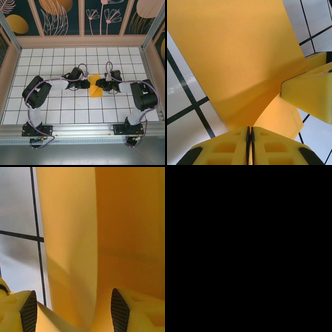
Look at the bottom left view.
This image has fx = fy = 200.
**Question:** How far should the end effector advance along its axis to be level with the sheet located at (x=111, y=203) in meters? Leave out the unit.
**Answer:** 0.022

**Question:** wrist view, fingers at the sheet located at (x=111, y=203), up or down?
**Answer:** up

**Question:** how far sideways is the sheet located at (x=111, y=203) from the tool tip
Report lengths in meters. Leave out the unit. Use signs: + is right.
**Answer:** +0.017

